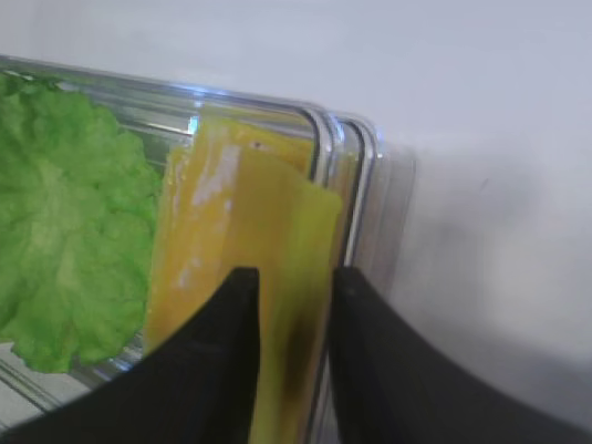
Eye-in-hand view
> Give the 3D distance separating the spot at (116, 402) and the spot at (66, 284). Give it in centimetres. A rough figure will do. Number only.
18
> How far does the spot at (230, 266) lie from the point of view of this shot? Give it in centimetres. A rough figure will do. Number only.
16
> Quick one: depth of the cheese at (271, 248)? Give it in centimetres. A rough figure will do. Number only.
13
